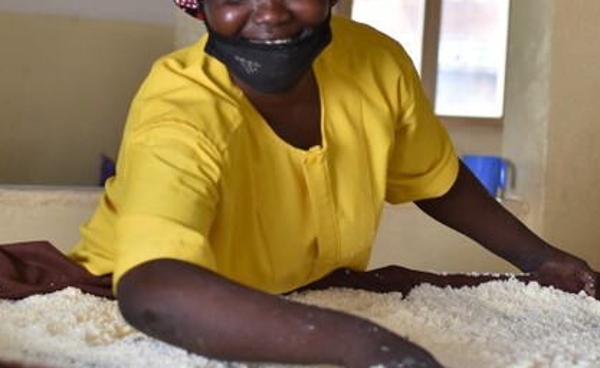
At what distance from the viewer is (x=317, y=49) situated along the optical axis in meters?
2.03

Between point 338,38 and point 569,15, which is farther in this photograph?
point 569,15

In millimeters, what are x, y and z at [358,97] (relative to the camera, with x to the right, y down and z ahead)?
(107, -158, 2206)

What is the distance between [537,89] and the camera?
4.25m

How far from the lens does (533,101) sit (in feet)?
14.0

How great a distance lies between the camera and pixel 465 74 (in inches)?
316

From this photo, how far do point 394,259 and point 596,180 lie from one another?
2.57ft

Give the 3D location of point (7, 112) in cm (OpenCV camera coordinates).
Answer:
(-159, -39, 680)

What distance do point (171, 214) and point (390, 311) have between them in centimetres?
61

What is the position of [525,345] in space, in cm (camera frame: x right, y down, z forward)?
(36, 26, 191)

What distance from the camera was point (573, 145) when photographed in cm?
429

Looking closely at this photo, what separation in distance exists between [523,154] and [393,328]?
2.46 m

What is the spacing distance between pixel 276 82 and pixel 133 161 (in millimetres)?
315

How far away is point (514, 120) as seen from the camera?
440cm

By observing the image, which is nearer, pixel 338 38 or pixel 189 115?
pixel 189 115

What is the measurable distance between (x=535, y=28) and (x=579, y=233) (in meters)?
0.75

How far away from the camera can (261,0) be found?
6.38 feet

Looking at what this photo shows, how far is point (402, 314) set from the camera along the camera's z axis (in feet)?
7.05

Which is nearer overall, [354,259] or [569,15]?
[354,259]

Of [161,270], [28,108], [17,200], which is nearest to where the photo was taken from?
[161,270]

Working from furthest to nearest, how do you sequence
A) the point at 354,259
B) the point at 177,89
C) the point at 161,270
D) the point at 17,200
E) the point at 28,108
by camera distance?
the point at 28,108 → the point at 17,200 → the point at 354,259 → the point at 177,89 → the point at 161,270

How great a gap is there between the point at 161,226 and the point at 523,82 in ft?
9.39

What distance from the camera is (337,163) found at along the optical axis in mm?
2141
